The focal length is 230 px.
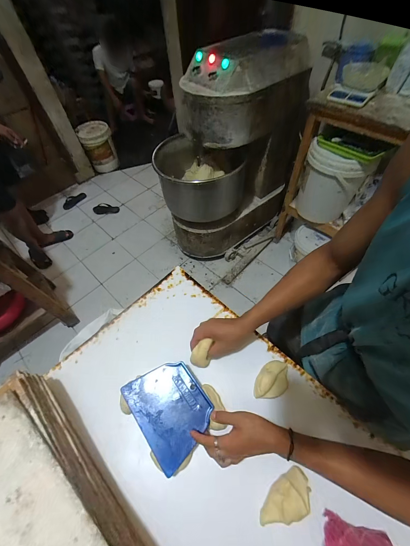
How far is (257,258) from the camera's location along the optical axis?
161.3 centimetres

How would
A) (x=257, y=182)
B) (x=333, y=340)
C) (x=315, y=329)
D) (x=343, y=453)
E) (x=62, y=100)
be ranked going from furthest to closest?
(x=62, y=100), (x=257, y=182), (x=315, y=329), (x=333, y=340), (x=343, y=453)

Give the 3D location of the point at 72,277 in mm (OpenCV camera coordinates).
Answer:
(-937, 30, 1608)

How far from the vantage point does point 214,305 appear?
59.4 cm

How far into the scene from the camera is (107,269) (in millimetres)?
1723

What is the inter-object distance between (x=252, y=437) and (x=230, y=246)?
131.2 centimetres

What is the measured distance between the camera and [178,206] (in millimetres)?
1231

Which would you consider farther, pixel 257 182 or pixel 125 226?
pixel 125 226

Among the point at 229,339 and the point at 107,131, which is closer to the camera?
the point at 229,339

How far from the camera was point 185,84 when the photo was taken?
1.073 metres

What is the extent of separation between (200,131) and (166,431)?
108.9 centimetres

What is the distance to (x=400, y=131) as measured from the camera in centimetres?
87.7

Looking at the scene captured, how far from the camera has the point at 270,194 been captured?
1.526 meters

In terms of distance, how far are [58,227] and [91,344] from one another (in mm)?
1703

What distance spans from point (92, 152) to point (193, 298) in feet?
6.952

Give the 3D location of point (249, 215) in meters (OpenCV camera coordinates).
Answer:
(0.301, -0.386, 1.520)

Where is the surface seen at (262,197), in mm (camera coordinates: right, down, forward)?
(380, -495, 1489)

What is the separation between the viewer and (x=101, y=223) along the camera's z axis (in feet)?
6.285

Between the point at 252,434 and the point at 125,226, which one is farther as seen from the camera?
the point at 125,226

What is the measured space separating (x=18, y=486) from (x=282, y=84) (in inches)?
58.70

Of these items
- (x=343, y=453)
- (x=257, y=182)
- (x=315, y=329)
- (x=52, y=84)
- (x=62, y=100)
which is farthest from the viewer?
(x=62, y=100)

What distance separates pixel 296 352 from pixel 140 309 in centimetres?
45.6

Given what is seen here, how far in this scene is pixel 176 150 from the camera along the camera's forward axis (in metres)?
1.330
